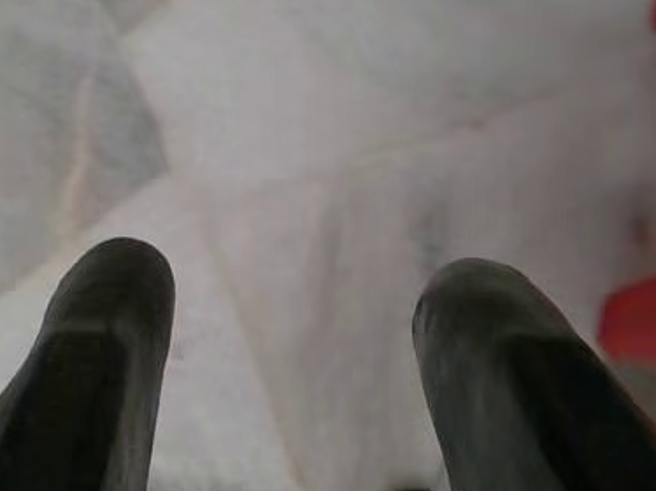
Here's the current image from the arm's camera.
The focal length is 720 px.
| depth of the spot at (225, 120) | 623 millimetres. |
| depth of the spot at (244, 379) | 582 millimetres. |
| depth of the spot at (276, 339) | 590 millimetres. |
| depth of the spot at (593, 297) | 612 millimetres. |
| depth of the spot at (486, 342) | 83 millimetres. |
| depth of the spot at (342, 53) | 641 millimetres. |
